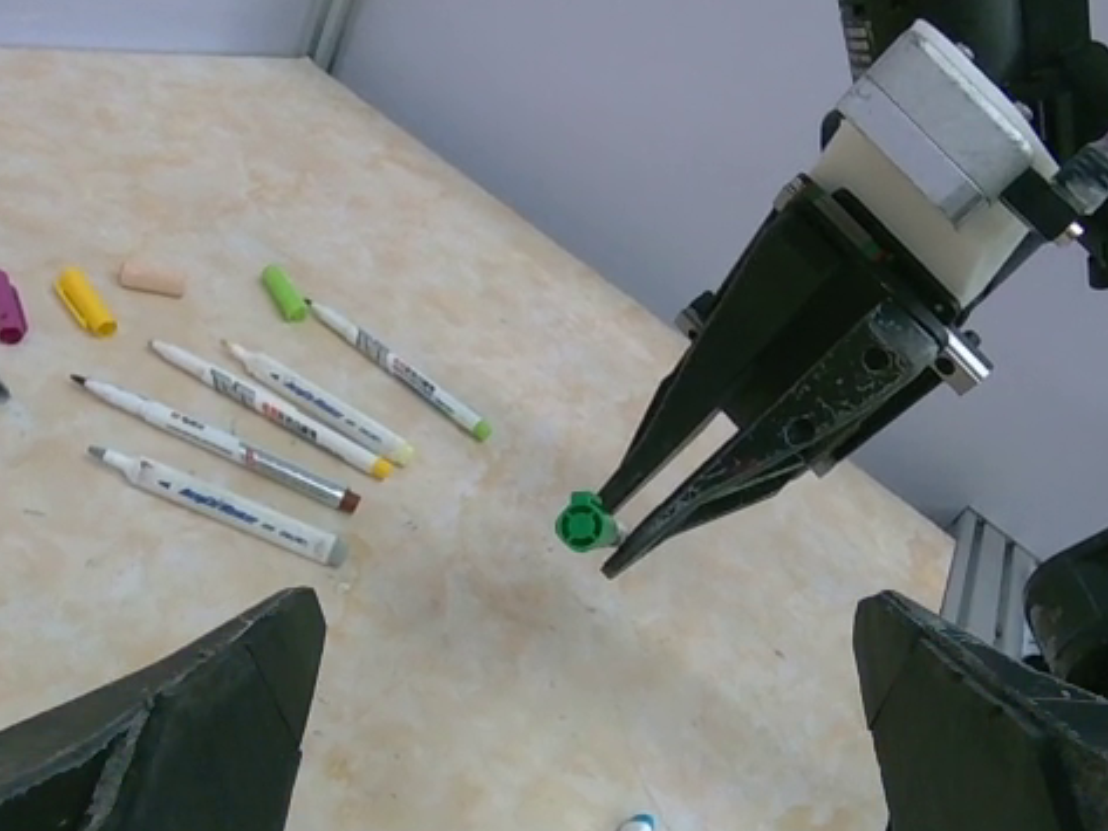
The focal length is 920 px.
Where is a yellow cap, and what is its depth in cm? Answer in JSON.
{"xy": [73, 291], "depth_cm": 43.4}
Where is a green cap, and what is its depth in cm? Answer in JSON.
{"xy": [286, 298], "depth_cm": 51.6}
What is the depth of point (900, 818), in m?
0.127
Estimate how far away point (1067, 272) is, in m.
0.682
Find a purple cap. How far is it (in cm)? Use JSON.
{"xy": [5, 314], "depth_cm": 40.0}
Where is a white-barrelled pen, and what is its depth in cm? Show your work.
Location: (146, 474)
Opposite edges: (87, 450), (345, 556)
Size in pixels = √((345 - 87)² + (556 - 450)²) = 279 px
Physical size ≈ 11.3 cm
Distance = focal length · physical size / size in pixels = 920 · 11.3 / 279 = 37.3 cm
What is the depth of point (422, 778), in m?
0.344
